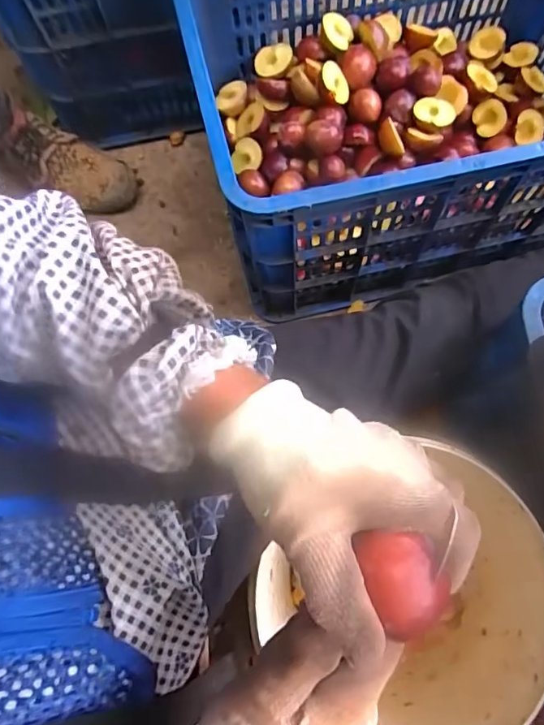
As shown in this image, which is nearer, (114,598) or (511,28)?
(114,598)

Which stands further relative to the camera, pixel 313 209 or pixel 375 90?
pixel 375 90

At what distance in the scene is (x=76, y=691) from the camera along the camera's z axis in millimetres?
281

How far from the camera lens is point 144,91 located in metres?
0.713

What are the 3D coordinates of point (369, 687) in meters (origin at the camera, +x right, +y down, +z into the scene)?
(0.048, 0.155, 0.238)

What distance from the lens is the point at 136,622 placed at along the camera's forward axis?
298 mm

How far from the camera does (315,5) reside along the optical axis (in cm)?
64.5

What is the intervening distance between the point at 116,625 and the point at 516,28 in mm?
899

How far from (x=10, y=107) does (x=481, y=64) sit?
2.129 feet

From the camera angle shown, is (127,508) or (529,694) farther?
(529,694)

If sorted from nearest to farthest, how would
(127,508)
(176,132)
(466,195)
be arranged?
1. (127,508)
2. (466,195)
3. (176,132)

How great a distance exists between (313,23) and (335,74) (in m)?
0.076

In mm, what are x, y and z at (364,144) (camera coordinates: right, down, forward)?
(130, -296, 673)

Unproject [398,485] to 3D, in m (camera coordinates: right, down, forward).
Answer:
(0.058, 0.055, 0.221)

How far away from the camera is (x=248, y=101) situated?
2.307 ft

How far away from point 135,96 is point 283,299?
13.61 inches

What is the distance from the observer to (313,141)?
65.1cm

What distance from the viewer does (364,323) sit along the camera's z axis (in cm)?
46.6

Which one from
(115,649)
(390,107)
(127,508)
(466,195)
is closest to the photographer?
(115,649)

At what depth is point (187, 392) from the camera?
24.9 cm

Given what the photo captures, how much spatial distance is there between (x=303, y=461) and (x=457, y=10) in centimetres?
75.6

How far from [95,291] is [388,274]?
1.605 feet

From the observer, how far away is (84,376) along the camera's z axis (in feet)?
0.881
